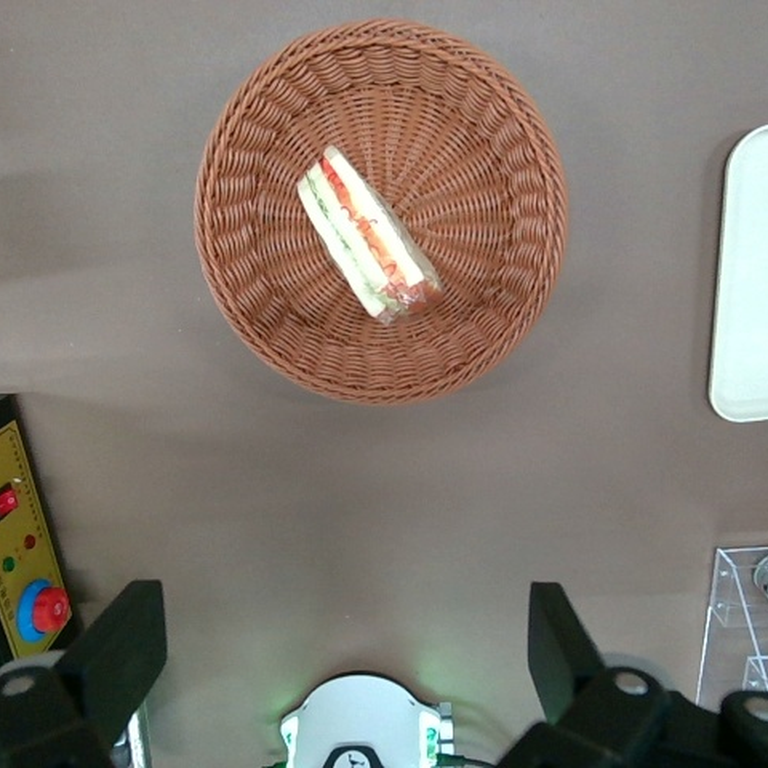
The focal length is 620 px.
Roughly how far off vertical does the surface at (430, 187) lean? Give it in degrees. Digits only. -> 87
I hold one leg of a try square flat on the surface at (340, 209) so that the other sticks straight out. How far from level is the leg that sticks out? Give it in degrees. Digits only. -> 45
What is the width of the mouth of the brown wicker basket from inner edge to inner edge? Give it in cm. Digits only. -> 27.2
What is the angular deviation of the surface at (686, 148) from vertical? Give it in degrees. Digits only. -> 90
